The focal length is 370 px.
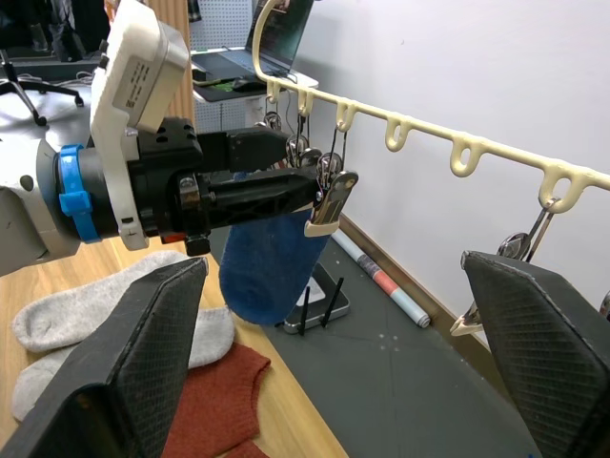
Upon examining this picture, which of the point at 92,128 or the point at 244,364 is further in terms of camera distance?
the point at 244,364

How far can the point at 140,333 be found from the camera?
66 millimetres

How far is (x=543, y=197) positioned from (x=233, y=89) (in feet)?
3.538

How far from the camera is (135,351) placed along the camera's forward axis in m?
0.064

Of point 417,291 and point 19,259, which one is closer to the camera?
point 19,259

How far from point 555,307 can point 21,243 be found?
0.205 m

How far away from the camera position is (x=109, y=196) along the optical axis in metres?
0.174

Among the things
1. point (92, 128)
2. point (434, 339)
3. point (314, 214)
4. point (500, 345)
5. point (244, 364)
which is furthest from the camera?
point (434, 339)

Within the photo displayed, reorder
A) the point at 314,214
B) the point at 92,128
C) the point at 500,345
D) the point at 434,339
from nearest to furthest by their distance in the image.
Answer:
the point at 500,345 → the point at 92,128 → the point at 314,214 → the point at 434,339

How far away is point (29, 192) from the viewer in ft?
0.535

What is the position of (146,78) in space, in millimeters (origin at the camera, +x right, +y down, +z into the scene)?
(-65, -61, 151)

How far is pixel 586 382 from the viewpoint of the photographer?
0.200ft

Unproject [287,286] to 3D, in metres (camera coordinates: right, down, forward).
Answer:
(-0.015, 0.052, 0.324)

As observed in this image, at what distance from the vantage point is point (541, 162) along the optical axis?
121 mm

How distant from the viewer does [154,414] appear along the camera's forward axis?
0.069 m

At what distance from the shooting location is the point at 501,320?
0.088 meters

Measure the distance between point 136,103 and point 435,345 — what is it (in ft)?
3.800

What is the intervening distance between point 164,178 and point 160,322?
12.3cm

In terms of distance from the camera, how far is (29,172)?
6.45 inches

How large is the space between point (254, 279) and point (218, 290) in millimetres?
120

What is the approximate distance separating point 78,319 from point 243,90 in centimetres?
87.0

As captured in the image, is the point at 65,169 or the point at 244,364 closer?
the point at 65,169

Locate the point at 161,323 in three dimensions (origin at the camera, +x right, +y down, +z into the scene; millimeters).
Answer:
(-29, 20, 74)
